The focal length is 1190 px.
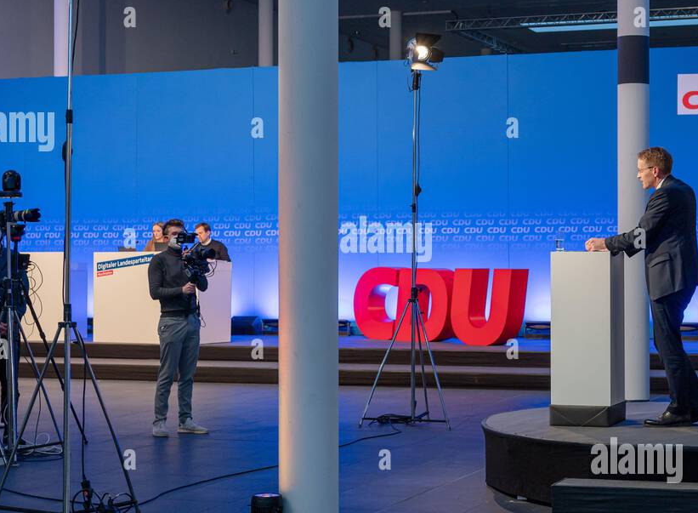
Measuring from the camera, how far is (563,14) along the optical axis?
1013 inches

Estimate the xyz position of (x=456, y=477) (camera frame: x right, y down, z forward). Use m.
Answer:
(0.69, 1.42, 7.57)

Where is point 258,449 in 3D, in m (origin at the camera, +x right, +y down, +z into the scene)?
(-0.67, 1.42, 8.73)

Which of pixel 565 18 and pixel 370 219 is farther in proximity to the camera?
pixel 565 18

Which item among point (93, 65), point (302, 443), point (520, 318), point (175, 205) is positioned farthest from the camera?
point (93, 65)

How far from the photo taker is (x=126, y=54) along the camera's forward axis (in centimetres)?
2237

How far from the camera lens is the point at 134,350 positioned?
1472 cm

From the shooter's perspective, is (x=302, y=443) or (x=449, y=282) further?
(x=449, y=282)

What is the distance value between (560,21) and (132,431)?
18.4 metres

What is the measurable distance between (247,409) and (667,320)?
17.1 feet

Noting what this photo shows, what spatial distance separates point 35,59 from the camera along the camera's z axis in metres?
20.9

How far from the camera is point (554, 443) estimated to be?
21.4ft

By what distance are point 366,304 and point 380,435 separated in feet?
18.9

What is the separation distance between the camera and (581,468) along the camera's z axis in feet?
21.1

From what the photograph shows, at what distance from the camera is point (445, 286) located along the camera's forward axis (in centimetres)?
1482

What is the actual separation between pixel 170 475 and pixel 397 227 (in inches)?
355

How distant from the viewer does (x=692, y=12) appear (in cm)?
2504

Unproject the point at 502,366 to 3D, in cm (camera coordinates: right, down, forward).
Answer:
(176, 126, 1355)

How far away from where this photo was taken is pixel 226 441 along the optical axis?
30.1 ft

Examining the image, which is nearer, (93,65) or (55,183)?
(55,183)

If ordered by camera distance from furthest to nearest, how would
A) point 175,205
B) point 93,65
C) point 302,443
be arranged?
point 93,65, point 175,205, point 302,443

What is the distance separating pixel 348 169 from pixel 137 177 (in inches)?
128

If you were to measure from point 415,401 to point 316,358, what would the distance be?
4.94 meters
